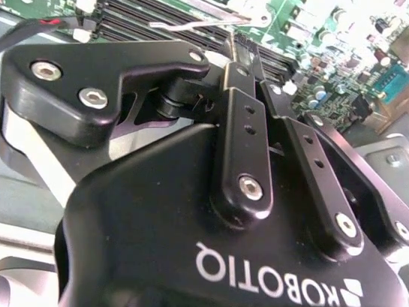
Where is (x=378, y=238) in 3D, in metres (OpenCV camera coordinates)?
(0.048, 0.024, 0.082)

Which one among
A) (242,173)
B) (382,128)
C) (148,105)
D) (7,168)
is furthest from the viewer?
(382,128)

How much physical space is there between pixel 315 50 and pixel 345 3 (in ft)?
0.111

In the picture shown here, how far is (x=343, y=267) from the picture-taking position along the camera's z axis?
6.6cm

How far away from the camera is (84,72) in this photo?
7.4 centimetres

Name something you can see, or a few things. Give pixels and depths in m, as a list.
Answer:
- thin silver lever rod (191, 24): 0.196 m

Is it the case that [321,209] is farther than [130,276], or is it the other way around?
[321,209]

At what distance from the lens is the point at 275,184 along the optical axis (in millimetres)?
79

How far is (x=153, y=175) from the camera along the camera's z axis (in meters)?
0.063

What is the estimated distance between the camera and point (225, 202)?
0.198 ft

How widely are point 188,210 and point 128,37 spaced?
6.93 inches

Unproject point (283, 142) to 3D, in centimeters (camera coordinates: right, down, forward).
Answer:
(2.4, -0.3, 9.3)

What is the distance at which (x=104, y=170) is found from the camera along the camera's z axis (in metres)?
0.060

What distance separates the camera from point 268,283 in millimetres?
55

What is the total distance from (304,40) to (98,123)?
7.09 inches

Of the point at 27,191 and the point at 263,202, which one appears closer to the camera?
the point at 263,202

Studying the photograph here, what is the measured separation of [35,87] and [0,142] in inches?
1.08

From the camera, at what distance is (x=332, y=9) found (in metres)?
0.189
